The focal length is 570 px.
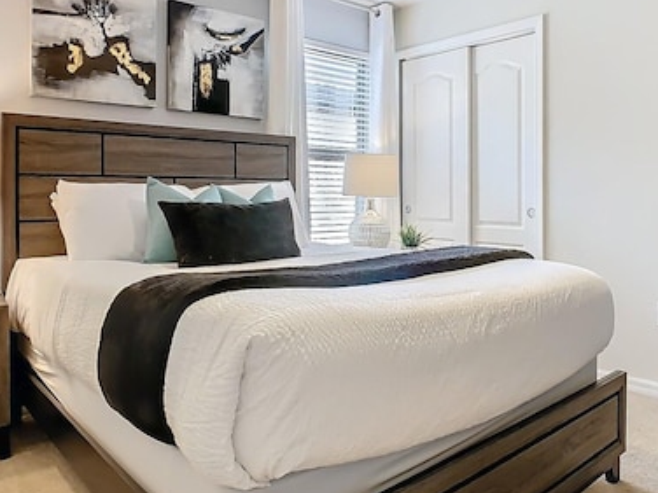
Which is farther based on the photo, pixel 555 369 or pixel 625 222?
pixel 625 222

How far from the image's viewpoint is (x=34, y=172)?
2.95 metres

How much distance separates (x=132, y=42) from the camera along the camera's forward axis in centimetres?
329

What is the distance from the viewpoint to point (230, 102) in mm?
3716

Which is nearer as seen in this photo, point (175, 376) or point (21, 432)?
point (175, 376)

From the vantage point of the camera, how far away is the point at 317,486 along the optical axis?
1307 mm

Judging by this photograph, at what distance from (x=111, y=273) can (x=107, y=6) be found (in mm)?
1827

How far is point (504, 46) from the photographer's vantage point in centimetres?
386

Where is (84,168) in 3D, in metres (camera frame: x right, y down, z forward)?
(-1.30, -0.43, 3.10)

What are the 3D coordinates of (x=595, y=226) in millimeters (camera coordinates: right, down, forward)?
(1651, -132, 3464)

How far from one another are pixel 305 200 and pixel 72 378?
7.31ft

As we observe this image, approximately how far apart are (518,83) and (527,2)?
1.75 ft

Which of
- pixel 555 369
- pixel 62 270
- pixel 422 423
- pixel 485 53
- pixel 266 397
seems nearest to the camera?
pixel 266 397

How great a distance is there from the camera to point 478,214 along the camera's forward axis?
4196 mm

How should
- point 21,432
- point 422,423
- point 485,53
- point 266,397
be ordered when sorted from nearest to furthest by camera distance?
1. point 266,397
2. point 422,423
3. point 21,432
4. point 485,53

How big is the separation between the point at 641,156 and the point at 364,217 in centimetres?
177

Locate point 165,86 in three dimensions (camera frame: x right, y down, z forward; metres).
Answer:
(-1.00, -0.99, 3.47)

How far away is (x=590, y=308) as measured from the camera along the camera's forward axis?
1.99m

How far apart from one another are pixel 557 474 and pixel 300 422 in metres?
1.13

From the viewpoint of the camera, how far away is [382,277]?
1.77 meters

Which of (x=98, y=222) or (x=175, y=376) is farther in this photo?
(x=98, y=222)

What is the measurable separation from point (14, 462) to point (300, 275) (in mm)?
1660

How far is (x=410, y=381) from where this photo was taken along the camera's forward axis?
53.7 inches
